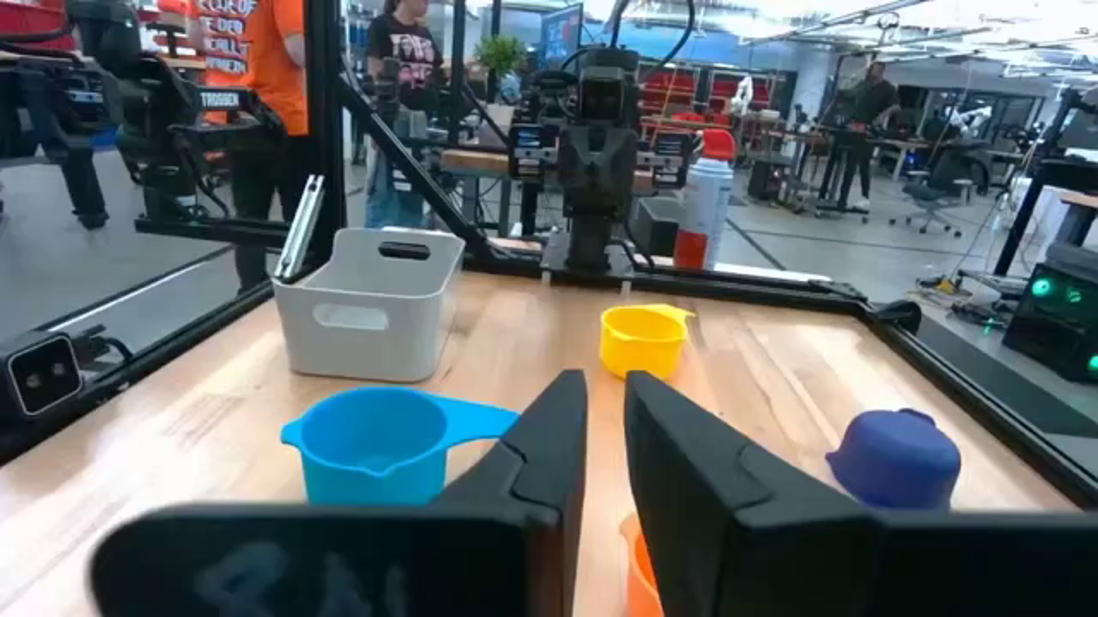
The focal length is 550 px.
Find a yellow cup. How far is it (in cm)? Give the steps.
Location: (639, 341)
Endpoints: (602, 339), (684, 342)
Apparent size = √((684 - 602)² + (342 - 339)²) = 82 px
Real size ≈ 7.4 cm
Distance from the camera = focal length × real size / apparent size = 550 × 7.4 / 82 = 49.6 cm
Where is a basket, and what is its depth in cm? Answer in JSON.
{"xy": [368, 314], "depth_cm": 43.9}
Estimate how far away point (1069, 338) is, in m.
2.673
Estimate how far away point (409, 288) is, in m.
0.594
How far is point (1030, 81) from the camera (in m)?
4.219
